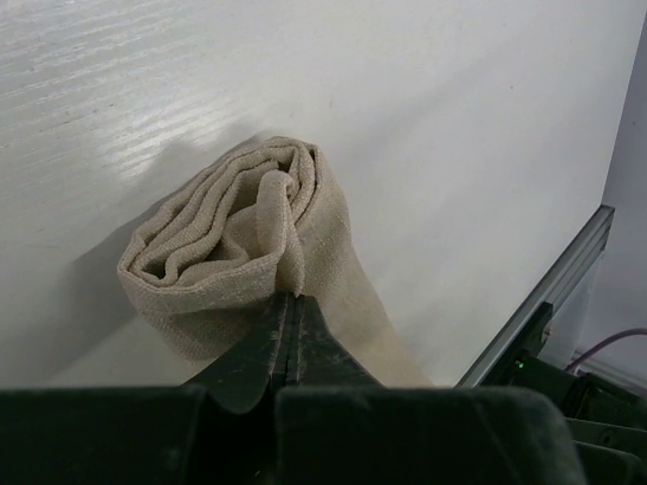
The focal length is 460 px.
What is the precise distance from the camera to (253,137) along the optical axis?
0.516ft

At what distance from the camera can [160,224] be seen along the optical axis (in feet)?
0.441

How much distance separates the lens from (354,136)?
0.196 meters

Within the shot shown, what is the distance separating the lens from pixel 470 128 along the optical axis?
27.0 cm

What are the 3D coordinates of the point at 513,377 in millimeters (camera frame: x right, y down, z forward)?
(192, 137, 466)

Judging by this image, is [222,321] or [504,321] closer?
[222,321]

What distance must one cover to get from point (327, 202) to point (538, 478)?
0.121m

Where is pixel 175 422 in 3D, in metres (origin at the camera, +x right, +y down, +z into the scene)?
(-0.011, 0.013, 0.033)

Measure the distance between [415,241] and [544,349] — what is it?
424mm

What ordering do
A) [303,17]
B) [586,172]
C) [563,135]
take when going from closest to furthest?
1. [303,17]
2. [563,135]
3. [586,172]

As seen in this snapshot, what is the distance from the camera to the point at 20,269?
4.55 inches

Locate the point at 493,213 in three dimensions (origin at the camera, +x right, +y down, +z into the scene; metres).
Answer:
(0.123, -0.021, 0.338)

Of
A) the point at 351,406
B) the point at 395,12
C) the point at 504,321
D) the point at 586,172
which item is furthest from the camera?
the point at 586,172

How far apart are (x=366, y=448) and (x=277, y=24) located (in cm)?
14.7

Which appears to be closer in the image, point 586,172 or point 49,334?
point 49,334

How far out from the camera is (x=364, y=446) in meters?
0.031

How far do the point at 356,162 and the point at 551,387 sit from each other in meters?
0.362

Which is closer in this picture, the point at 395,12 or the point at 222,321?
the point at 222,321

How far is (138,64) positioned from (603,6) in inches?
15.36

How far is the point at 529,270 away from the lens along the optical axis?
45.1cm

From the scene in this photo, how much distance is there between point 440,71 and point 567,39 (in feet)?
0.555

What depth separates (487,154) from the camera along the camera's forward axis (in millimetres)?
299

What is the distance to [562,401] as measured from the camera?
1.415 ft
